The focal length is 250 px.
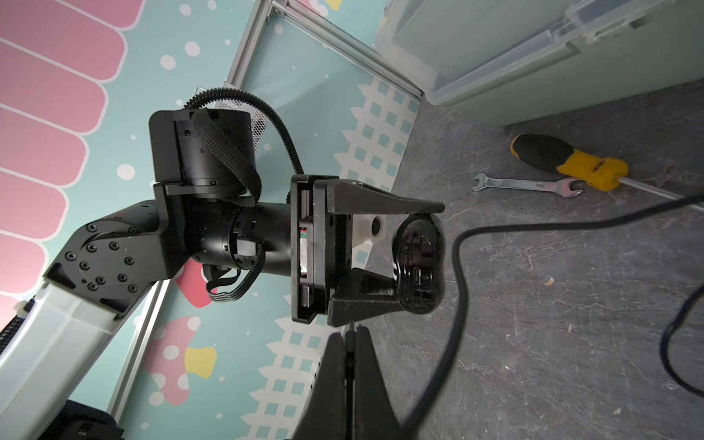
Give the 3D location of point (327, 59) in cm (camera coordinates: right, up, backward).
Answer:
(-4.7, 36.3, -62.3)

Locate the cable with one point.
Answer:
(458,266)

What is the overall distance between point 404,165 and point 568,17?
16.95 inches

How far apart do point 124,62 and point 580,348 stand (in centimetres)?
81.6

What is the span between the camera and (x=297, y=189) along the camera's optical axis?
173mm

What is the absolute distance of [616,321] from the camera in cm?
19.0

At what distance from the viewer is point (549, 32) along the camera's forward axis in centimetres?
18.1

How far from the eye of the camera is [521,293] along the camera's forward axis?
259 millimetres

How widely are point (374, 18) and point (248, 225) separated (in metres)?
0.54

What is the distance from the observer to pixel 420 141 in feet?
1.83

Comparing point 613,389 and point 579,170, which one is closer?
point 613,389

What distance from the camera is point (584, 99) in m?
0.24

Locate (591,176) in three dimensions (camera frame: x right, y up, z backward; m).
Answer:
(0.212, 0.029, -0.212)

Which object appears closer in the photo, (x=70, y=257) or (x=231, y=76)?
(x=70, y=257)

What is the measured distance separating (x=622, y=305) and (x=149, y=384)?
81.1cm

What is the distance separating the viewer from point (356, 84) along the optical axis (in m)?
0.65

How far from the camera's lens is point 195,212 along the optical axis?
0.687ft

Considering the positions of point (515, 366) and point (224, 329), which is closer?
point (515, 366)
